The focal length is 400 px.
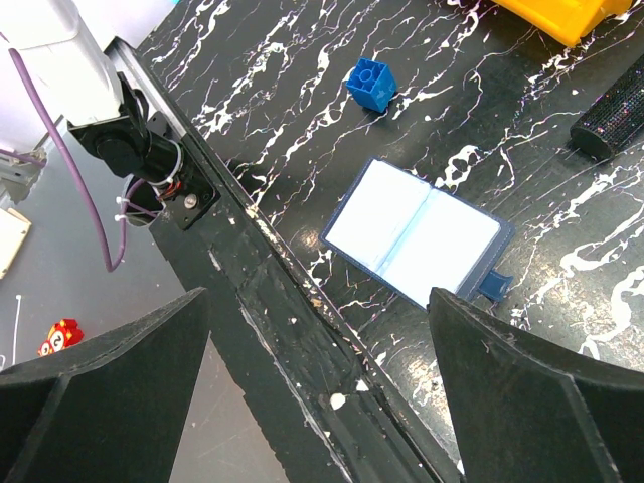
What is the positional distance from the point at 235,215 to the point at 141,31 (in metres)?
0.446

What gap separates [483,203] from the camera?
1.155ft

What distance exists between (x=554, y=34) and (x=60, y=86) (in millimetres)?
439

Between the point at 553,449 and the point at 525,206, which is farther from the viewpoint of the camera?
the point at 525,206

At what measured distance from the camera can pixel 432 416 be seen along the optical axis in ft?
1.088

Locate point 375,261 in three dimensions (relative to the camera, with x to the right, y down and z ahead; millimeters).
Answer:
(51, 15, 375)

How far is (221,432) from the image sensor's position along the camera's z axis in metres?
0.418

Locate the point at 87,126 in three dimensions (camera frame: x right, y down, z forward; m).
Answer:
(-0.241, -0.122, 0.399)

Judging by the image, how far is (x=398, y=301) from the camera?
0.366 meters

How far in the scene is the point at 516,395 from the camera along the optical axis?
3.26 inches

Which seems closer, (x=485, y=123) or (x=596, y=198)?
(x=596, y=198)

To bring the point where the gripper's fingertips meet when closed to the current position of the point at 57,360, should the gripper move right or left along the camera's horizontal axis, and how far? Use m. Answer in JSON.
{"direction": "left", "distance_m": 0.053}

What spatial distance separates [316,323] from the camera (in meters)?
0.401

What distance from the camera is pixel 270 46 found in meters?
0.513

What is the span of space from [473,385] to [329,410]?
295 mm

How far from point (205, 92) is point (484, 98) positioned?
370mm

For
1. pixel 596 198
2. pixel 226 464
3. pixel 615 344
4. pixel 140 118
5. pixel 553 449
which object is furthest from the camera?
pixel 140 118

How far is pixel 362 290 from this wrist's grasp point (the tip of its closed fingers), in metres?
0.239

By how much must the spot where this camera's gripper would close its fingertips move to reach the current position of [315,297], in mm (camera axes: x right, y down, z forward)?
(-6, 34, 260)

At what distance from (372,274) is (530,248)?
0.138 metres

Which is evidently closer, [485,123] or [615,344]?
[615,344]

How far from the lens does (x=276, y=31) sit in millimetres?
514

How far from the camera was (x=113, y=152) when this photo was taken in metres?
0.433

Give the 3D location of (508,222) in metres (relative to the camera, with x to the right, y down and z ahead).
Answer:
(0.160, -0.019, 0.337)

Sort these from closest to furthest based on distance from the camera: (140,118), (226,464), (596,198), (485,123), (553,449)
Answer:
(553,449)
(596,198)
(485,123)
(226,464)
(140,118)

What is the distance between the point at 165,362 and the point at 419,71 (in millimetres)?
396

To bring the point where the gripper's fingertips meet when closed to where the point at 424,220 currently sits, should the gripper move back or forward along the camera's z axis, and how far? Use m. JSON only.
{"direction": "forward", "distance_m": 0.214}
